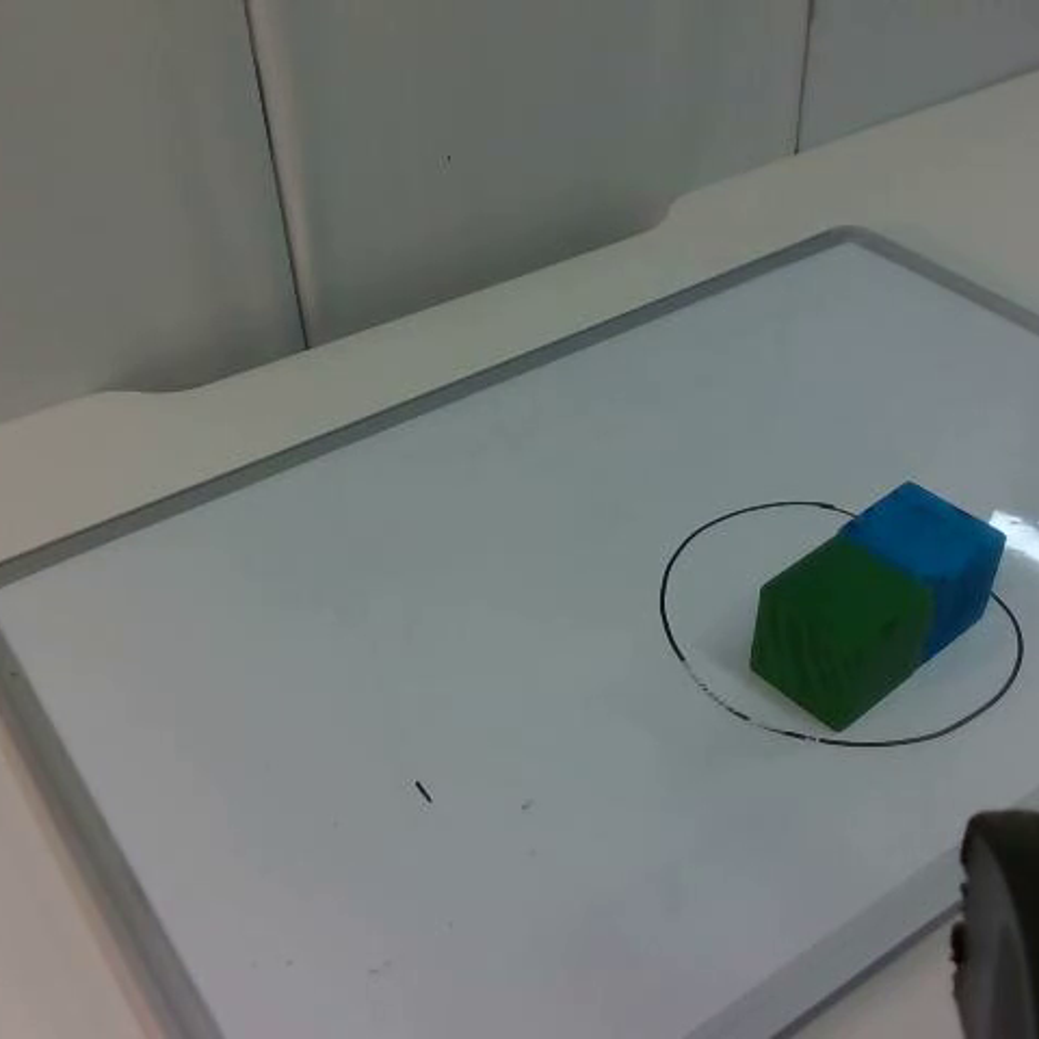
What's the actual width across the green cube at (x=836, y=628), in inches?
Approx. 2.7 in

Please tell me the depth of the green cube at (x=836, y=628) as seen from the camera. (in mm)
Approx. 500 mm

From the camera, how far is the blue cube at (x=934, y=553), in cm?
Approx. 52.7 cm

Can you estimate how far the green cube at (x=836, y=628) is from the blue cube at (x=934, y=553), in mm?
Approx. 60 mm

